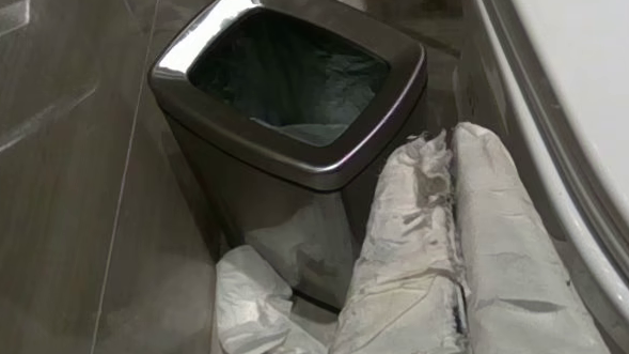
When you look at this photo, can you tell me which of the two, the surface at <15, 59> or the crumpled tissue seen at <260, 333>, is positioned farther away from the camera that took it? The crumpled tissue seen at <260, 333>.
Range to the square steel bin seen at <292, 87>? A rough figure will do. Say it as you would aloud. Seventy-four centimetres.
what is distance between the crumpled tissue seen at <260, 333> and the square steel bin seen at <292, 87>
A rough figure will do. Say it as you would aloud. Twenty-seven centimetres.
